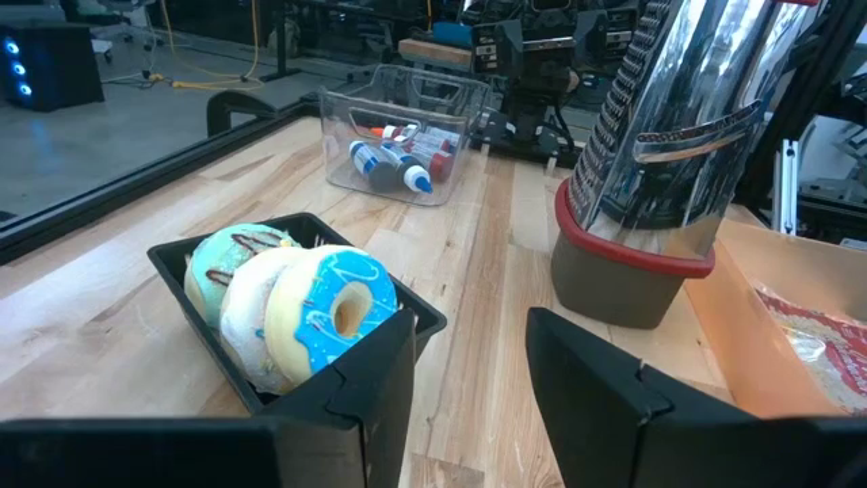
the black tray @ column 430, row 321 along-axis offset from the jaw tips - 0.128 metres
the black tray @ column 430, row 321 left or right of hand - left
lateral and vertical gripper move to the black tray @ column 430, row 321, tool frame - 0.014 metres left; 0.072 metres down
